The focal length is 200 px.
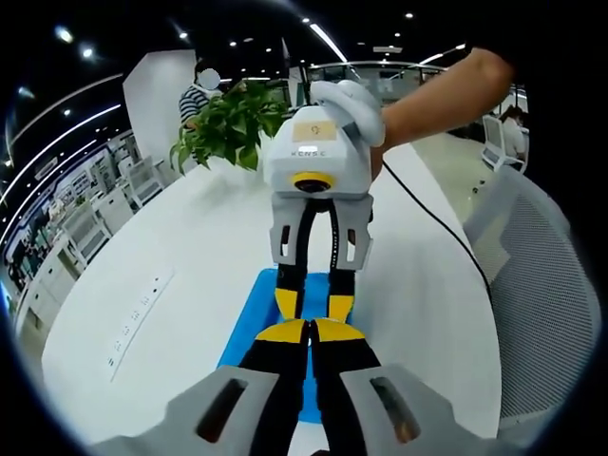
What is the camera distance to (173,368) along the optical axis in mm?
186

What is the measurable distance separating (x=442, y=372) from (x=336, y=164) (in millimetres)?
246

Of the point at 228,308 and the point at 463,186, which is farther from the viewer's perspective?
the point at 463,186

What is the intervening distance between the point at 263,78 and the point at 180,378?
5992mm

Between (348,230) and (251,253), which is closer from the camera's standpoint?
(348,230)

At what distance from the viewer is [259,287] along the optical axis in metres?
0.24

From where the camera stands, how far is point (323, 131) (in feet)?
0.34

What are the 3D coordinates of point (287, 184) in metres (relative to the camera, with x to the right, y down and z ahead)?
(-0.014, -0.029, 0.130)

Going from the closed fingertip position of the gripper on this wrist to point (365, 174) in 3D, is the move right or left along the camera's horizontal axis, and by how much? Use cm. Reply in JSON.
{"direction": "right", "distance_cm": 3.4}

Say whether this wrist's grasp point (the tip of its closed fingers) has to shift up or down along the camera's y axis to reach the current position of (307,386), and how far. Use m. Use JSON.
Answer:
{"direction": "down", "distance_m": 0.113}

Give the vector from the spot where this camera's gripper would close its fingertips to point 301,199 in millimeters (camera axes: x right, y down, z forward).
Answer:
(-9, -84, 55)

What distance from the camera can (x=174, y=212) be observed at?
58.5 centimetres

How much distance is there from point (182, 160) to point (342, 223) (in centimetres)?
51.3

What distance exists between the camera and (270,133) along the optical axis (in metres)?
0.53

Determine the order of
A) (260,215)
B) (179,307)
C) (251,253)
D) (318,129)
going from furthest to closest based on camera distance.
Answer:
(260,215) > (251,253) > (179,307) > (318,129)

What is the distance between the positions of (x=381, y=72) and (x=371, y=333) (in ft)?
20.67

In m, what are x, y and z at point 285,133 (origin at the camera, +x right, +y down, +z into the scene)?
(-0.013, -0.057, 0.109)

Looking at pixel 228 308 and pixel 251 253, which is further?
pixel 251 253

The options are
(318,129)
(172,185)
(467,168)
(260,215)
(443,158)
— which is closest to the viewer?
(318,129)

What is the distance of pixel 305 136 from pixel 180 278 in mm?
368

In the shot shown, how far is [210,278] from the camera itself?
1.062ft

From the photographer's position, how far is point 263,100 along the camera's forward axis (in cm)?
49.1

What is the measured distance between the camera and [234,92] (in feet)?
1.56

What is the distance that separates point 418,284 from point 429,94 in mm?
251

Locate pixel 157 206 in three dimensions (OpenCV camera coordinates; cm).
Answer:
(-64.1, -9.5, 67.4)

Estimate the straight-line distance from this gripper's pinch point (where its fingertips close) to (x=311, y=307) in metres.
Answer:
0.15

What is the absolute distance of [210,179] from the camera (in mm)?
777
